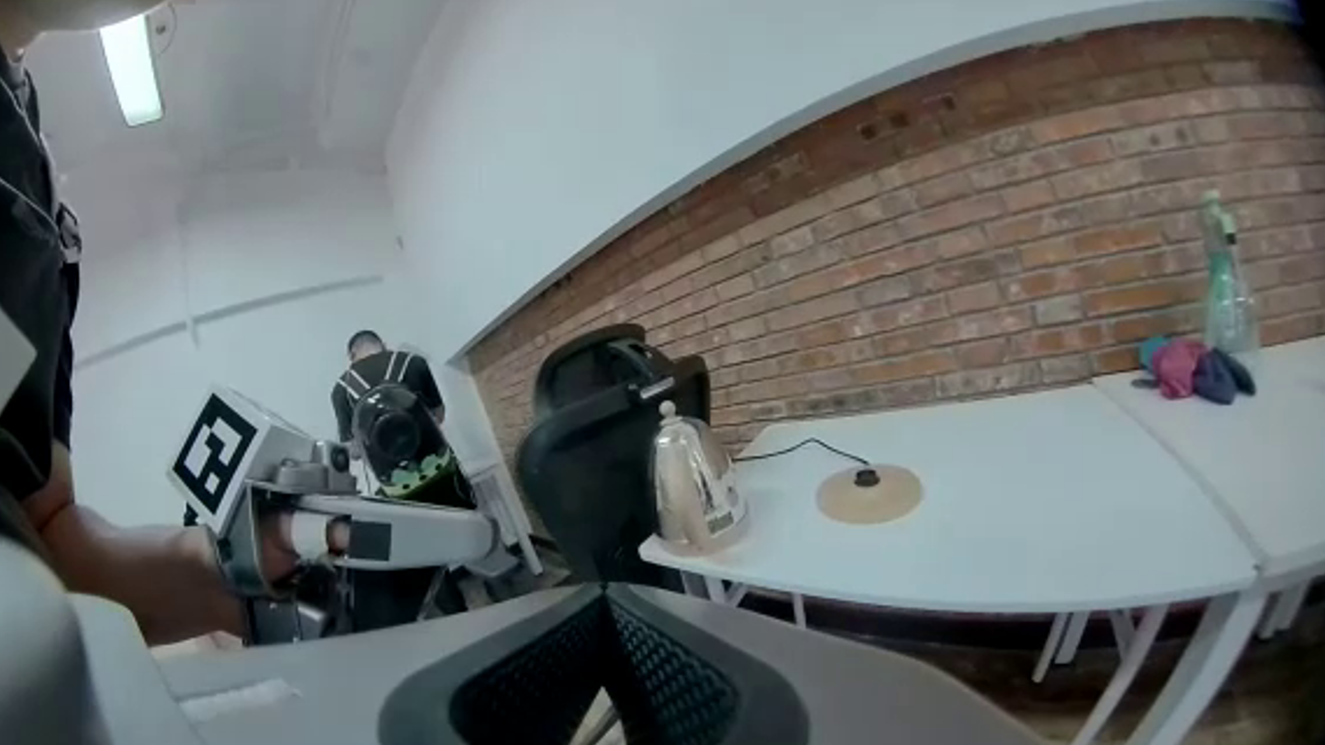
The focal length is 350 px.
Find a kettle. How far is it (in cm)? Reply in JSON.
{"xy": [697, 494], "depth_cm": 49.2}
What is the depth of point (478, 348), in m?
2.141
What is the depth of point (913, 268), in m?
0.609
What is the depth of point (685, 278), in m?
1.025
